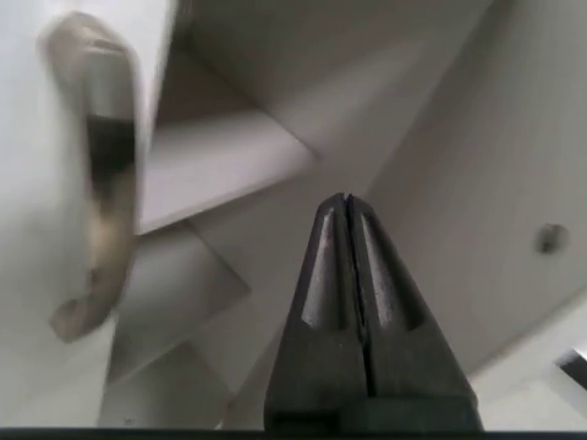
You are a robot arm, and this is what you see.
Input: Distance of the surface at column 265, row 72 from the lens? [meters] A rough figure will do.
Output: I'd estimate 0.34 meters.
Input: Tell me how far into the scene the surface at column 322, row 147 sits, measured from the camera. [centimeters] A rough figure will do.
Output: Depth: 34 centimeters.
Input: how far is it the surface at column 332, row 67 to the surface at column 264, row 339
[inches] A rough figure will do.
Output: approx 13 inches
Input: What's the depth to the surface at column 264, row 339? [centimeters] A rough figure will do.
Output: 49 centimeters from the camera.
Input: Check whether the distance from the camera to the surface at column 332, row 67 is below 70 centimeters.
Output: yep
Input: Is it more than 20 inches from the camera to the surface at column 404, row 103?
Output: nope
